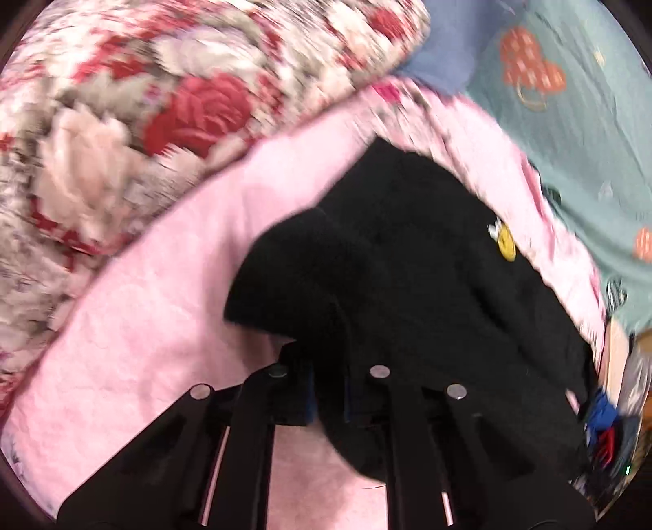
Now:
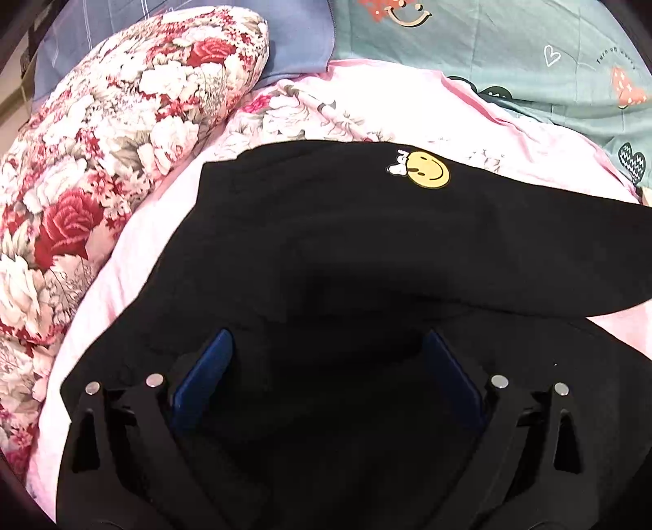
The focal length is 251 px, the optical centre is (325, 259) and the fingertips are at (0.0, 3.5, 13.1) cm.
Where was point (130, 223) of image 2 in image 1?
[263, 147]
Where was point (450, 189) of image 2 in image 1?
[512, 264]
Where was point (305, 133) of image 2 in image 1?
[432, 154]
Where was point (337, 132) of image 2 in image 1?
[454, 169]
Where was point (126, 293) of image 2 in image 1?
[253, 221]
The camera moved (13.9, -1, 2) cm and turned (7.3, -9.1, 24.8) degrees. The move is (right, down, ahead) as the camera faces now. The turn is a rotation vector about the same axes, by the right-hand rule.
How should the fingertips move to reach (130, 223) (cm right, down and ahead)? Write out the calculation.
Match in image 1: (263, 147)
Lens distortion: too large to triangulate
Depth ≈ 18.8 cm
Right of the camera ≈ -19.0 cm
Down from the camera ≈ -3.5 cm
Offset = (right, down, depth) − fingertips = (-19.0, -3.5, 18.8) − (0.0, 3.5, 13.1) = (-19.0, -7.0, 5.7) cm
If I closed now, would that point be between the fingertips? no
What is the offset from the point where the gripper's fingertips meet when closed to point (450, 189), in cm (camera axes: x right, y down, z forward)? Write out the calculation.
Match in image 1: (512, 264)
Lens distortion: too large to triangulate
Depth ≈ 18.1 cm
Right of the camera ≈ 10.1 cm
Down from the camera ≈ -5.7 cm
Offset = (right, down, depth) − fingertips = (10.1, -5.7, 18.1) − (0.0, 3.5, 13.1) = (10.1, -9.2, 5.0) cm
If I closed now, would that point be between the fingertips? no
